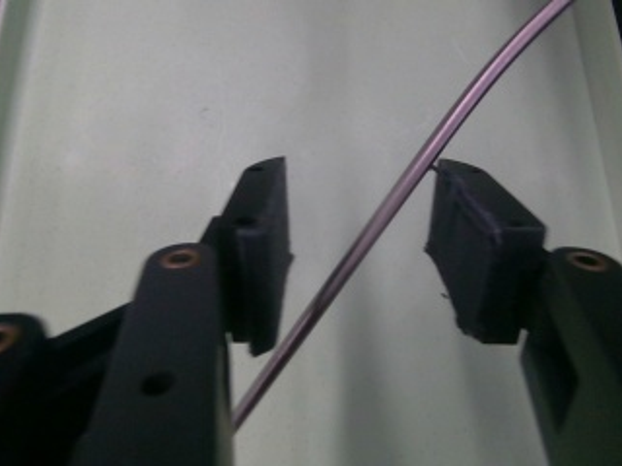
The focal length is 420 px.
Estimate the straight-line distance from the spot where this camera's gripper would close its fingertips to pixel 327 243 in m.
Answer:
0.06

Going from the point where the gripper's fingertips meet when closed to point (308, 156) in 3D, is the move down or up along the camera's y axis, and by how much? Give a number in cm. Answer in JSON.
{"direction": "up", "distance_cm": 2.8}

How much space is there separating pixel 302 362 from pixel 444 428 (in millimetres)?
55

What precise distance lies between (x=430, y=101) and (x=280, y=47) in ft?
0.23

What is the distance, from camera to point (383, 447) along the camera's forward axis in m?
0.15

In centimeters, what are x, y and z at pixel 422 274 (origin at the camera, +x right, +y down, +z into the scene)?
(4.3, 1.6, 16.1)

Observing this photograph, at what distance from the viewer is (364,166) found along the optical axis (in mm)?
174

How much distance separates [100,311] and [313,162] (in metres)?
0.10

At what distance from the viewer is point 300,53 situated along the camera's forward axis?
19.0 centimetres

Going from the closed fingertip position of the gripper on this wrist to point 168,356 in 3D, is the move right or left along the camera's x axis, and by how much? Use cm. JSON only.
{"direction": "left", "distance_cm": 3.0}

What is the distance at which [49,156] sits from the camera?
0.606 ft

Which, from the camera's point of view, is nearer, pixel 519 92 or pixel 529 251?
pixel 529 251

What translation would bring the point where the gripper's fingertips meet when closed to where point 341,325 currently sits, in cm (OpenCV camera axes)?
(0.1, 3.9, 5.1)

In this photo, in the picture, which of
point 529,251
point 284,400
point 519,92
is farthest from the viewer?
point 519,92

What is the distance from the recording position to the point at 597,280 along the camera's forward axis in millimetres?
71

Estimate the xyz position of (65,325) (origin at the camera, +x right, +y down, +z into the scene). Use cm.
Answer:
(-9.4, 3.5, 16.6)

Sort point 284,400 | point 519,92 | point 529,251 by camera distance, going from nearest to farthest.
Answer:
point 529,251, point 284,400, point 519,92

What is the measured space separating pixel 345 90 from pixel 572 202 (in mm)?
105

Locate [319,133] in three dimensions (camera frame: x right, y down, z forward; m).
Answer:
(0.004, -0.042, 0.179)

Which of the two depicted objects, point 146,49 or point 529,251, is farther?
point 146,49

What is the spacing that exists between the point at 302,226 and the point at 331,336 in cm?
4.5

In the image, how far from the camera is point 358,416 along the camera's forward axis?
5.88 inches

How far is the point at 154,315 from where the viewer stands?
6.7 cm

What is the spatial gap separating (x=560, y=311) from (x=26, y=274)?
0.610ft

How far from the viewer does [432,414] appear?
0.484ft

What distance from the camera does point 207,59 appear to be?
0.632ft

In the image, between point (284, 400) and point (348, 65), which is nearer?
point (284, 400)
